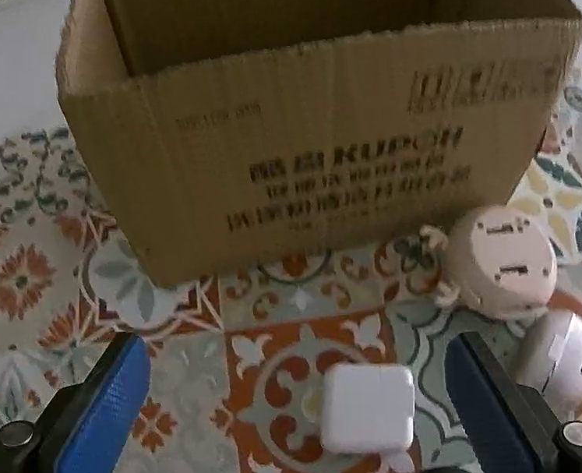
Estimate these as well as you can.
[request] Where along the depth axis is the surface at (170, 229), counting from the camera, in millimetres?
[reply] 230 mm
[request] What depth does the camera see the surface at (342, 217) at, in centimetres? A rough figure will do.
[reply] 26 cm
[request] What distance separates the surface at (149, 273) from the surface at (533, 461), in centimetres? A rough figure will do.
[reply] 23 cm
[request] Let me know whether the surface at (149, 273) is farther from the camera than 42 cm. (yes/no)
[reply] no
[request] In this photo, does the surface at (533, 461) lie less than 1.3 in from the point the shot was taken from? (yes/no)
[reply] no
